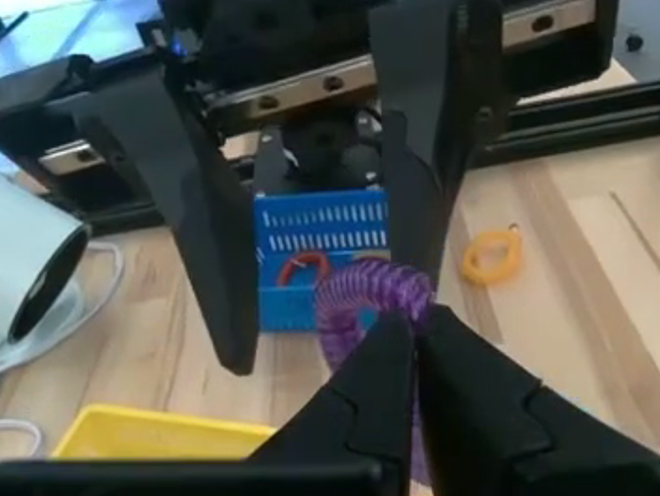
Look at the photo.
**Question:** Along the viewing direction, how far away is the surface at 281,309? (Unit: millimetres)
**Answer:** It's 452 millimetres away.

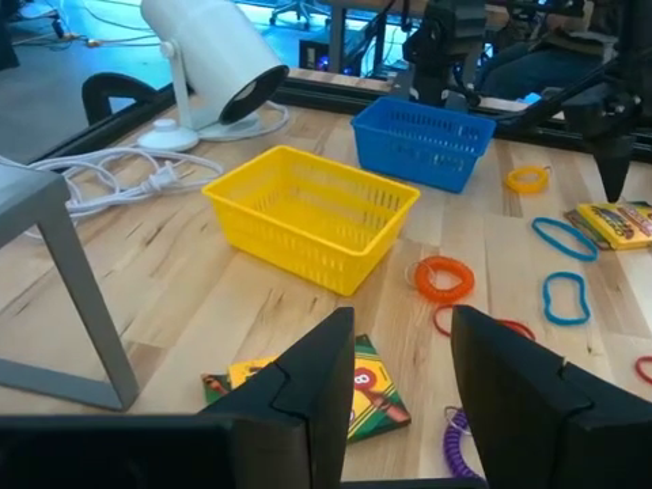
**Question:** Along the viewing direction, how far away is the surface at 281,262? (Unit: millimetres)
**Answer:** It's 371 millimetres away.

